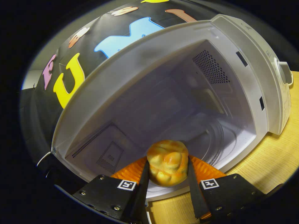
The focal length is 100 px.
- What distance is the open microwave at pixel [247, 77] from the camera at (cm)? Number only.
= 7.6
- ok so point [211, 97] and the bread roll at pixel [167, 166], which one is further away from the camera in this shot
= point [211, 97]
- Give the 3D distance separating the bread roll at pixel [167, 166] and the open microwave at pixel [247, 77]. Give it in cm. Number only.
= 15.9
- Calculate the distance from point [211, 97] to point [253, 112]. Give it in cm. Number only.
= 9.6
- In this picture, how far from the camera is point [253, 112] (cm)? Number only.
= 8.7
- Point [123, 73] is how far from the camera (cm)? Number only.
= 8.5
